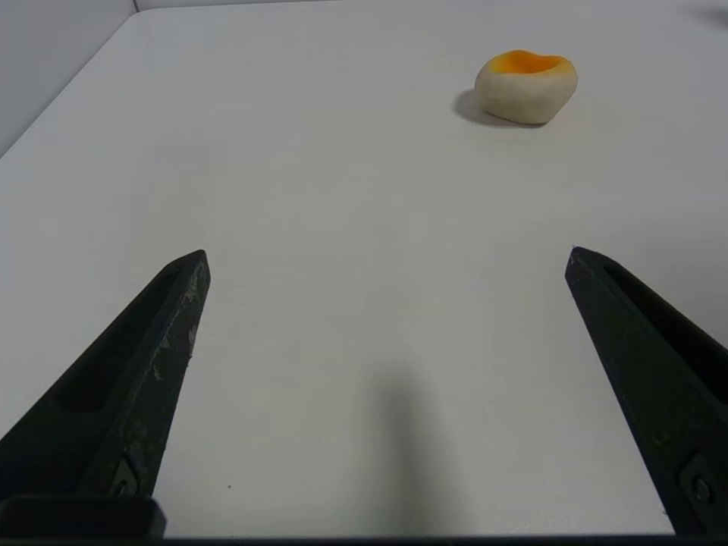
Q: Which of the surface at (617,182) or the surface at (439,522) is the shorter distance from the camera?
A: the surface at (439,522)
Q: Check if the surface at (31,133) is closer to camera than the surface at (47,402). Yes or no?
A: no
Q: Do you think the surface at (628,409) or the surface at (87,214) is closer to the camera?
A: the surface at (628,409)
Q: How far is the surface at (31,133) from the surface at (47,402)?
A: ~424 millimetres
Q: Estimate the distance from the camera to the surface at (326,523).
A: ~199 millimetres
